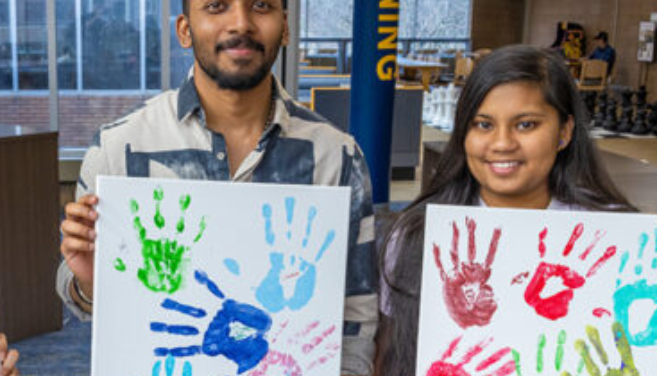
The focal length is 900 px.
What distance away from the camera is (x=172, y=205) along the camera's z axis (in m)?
1.25

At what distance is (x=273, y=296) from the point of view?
4.25 ft

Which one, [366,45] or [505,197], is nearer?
[505,197]

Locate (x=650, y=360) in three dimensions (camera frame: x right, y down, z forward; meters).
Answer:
(0.44, 0.24, 1.31)

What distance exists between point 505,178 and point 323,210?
0.32m

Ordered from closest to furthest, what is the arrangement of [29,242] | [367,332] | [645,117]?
[367,332] → [29,242] → [645,117]

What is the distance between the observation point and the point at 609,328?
1303mm

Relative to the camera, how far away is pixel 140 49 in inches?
295

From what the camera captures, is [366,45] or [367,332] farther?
[366,45]

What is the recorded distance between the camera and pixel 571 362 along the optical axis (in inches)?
51.2

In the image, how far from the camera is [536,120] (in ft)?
4.76

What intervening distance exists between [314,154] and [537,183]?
1.16 feet

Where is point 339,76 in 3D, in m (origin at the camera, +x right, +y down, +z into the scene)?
(0.12, -1.55, 12.93)

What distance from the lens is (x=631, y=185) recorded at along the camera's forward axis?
481cm

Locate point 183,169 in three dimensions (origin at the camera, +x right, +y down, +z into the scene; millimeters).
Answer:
(-235, -31, 1450)

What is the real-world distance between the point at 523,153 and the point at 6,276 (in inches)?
127

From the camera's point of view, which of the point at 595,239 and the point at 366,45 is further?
the point at 366,45

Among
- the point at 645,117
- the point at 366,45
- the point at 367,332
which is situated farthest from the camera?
the point at 645,117

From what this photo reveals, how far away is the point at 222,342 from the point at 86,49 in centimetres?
653

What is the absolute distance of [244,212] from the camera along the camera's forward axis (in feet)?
4.17

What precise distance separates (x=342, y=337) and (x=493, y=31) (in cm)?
2120

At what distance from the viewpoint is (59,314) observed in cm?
449

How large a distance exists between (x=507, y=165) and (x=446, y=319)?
0.93 ft
